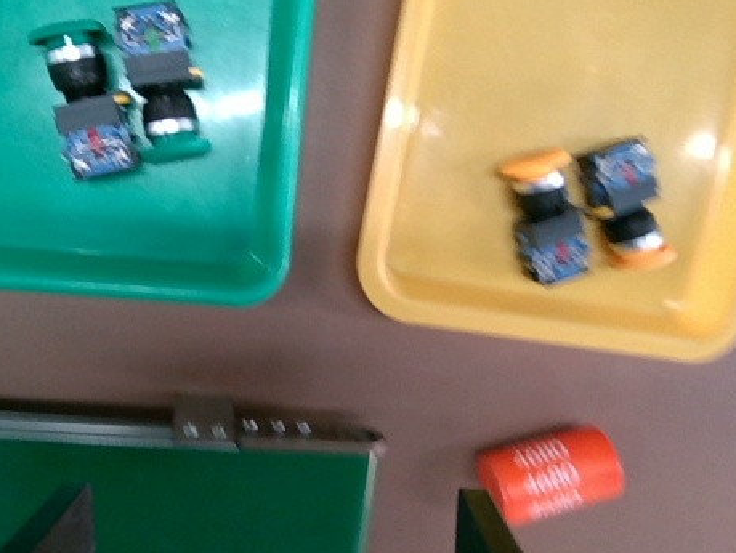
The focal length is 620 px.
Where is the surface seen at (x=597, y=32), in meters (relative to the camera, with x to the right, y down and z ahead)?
(0.141, -0.151, 0.393)

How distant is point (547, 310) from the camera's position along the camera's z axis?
1.336ft

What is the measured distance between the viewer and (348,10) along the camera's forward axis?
1.177ft

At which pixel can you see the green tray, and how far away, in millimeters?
[47, 266], 336 millimeters

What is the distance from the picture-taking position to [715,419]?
466 millimetres

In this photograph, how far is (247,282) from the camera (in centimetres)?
35.8

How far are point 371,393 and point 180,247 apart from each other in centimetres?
15.3

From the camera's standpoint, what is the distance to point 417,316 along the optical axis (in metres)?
0.375

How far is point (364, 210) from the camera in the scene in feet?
1.253

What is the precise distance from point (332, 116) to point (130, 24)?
0.121 metres

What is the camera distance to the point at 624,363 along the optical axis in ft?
1.452

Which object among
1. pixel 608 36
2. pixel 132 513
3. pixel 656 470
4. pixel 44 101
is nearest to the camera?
pixel 132 513

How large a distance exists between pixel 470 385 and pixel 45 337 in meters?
0.271

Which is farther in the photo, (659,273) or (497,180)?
(659,273)

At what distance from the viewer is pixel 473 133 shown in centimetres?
38.8

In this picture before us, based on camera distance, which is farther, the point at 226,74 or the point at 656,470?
the point at 656,470

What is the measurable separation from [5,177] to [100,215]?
56 mm

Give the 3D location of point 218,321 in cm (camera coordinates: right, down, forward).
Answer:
(-9.2, 2.8, 37.6)

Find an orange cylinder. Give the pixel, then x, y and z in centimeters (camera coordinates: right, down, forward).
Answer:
[552,476], at (11.7, 12.8, 40.4)

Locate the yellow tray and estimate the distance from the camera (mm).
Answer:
(558, 20), 386 mm

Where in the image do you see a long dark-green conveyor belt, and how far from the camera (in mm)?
[214, 548], 328 mm
